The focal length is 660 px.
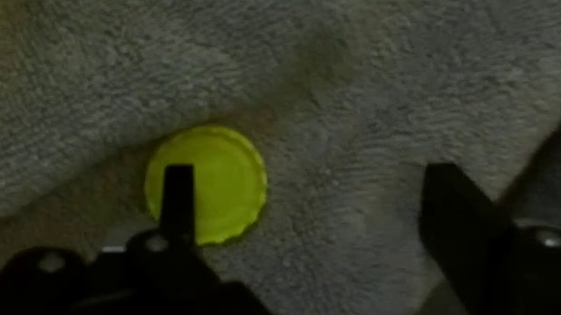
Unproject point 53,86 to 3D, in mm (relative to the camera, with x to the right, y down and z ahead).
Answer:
(-51, -16, 143)

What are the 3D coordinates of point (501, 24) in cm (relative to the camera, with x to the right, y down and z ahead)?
(5.6, -3.4, 17.8)

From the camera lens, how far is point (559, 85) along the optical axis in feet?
0.587

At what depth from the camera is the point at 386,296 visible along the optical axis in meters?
0.173

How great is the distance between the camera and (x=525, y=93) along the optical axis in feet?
0.584

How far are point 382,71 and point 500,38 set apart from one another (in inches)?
1.22

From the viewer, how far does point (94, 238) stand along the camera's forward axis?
16.2 centimetres

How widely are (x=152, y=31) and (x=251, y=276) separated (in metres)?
0.066

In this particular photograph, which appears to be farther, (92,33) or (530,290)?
(92,33)

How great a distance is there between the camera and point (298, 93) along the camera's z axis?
0.172 m

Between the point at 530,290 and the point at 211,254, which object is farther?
the point at 211,254

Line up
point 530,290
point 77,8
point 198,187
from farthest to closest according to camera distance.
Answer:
point 198,187
point 77,8
point 530,290

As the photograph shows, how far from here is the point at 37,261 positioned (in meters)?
0.112

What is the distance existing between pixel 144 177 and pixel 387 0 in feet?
0.250

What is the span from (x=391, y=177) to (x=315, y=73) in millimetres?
33

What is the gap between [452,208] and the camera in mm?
155

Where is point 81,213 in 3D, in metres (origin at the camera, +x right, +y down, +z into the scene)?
(-0.048, 0.014, 0.158)

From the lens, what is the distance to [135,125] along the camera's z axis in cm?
15.2

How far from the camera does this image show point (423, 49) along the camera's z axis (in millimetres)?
178

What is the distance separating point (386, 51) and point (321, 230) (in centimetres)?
4.9

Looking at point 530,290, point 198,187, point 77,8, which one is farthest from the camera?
point 198,187

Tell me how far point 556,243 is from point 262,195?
2.66 inches
